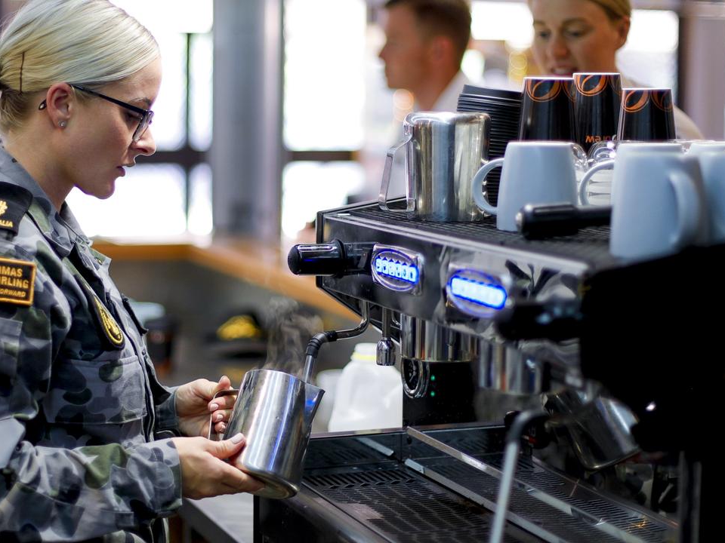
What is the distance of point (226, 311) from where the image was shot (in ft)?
12.3

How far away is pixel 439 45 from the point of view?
3.17m

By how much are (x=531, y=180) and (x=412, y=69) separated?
2.20 m

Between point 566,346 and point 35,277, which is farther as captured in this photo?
point 35,277

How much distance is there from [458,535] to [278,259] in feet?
8.56

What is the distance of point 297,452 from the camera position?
118 cm

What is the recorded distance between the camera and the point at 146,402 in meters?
1.30

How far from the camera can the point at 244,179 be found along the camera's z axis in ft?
18.4

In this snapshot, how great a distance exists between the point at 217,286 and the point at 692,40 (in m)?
3.68

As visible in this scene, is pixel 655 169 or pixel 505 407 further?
pixel 505 407

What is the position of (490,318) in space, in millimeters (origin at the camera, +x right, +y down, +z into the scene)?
(116, 43, 984)

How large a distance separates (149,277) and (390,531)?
279 cm

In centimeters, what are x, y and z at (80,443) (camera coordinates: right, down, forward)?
(-31, 19, 117)

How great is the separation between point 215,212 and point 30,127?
4.39 m

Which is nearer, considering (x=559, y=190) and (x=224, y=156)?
(x=559, y=190)

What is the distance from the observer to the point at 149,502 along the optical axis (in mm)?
1123

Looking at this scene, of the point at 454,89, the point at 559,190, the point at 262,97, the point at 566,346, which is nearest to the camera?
the point at 566,346

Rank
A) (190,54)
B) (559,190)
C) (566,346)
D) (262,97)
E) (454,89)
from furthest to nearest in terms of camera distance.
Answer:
1. (190,54)
2. (262,97)
3. (454,89)
4. (559,190)
5. (566,346)

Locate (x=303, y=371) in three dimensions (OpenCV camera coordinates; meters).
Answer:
(-0.07, 0.12, 1.25)

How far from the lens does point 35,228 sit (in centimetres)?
117

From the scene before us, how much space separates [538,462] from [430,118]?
1.54 feet

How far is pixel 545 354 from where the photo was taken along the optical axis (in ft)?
3.00

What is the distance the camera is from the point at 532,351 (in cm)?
93
